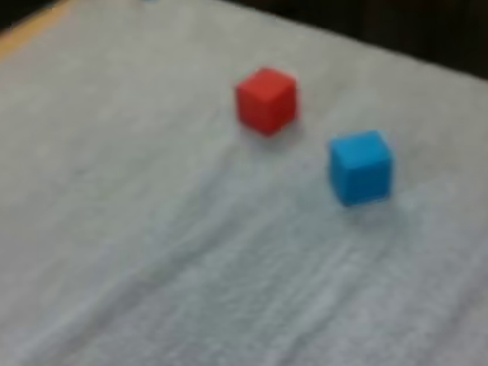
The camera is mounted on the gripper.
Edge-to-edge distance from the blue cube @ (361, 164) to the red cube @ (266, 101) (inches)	2.8 inches
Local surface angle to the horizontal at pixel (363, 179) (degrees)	78°
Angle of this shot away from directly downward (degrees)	48°
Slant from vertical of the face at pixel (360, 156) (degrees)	83°
